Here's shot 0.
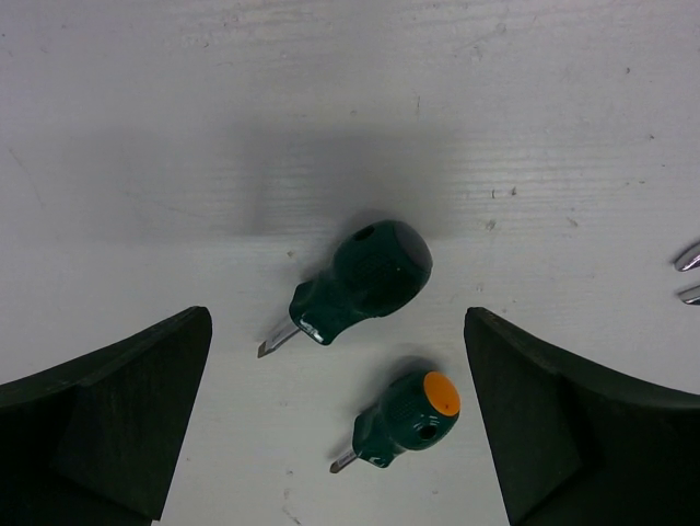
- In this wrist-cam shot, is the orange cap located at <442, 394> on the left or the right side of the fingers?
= right
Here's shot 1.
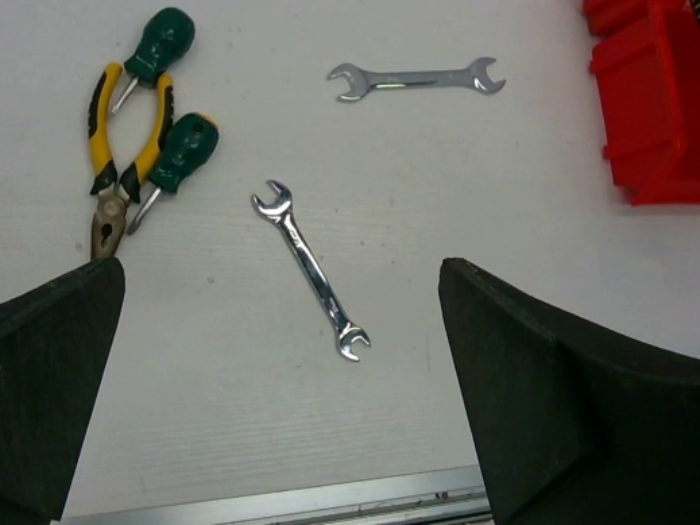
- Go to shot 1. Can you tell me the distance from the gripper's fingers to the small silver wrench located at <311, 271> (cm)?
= 24.8
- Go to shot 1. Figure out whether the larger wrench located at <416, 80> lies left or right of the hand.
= right
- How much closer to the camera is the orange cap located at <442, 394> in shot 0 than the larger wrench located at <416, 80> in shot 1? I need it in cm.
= 26.3
